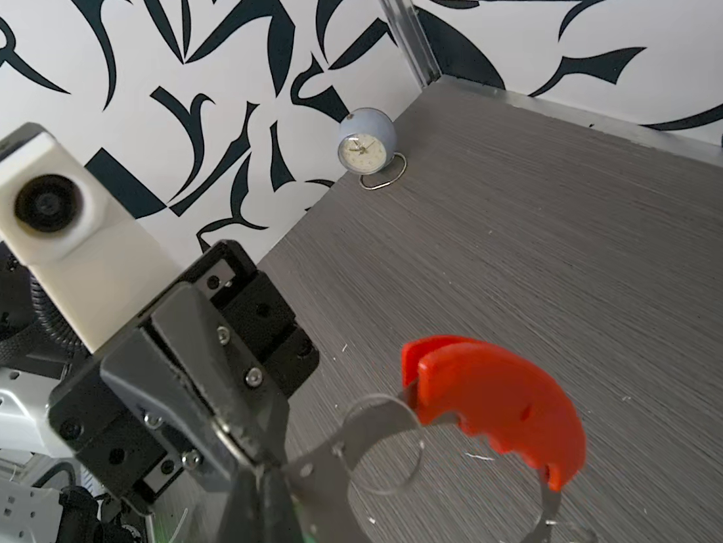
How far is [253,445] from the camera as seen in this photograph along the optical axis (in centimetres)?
11.3

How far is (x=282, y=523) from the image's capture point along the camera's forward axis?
0.075 metres

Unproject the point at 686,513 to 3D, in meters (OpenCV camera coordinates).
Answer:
(0.215, 0.153, 0.373)

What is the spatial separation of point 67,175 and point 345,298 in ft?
1.593

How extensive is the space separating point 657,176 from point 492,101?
0.235 m

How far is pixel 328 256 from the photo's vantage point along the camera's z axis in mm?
660

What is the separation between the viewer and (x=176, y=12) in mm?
541

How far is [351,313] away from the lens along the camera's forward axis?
0.586 metres

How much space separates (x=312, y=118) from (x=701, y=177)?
1.613 ft

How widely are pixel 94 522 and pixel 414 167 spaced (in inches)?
23.27

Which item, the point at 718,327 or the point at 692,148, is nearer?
the point at 718,327

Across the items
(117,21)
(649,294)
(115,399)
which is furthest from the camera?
(117,21)

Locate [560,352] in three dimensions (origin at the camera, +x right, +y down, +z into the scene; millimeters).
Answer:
(174, 67, 460)

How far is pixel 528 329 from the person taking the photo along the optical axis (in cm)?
48.2

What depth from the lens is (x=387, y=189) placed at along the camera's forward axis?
0.674 m

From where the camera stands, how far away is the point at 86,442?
151mm
